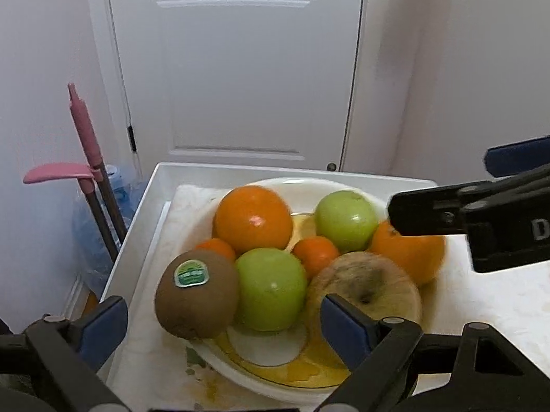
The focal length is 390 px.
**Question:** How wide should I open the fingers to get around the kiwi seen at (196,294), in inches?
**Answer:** 1.9 inches

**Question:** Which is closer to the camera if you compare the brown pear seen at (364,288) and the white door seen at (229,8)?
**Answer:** the brown pear

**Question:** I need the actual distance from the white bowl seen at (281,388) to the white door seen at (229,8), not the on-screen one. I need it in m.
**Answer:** 1.085 meters

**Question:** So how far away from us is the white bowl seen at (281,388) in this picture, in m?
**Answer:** 0.209 meters

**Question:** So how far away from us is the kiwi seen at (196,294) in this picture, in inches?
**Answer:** 8.3 inches

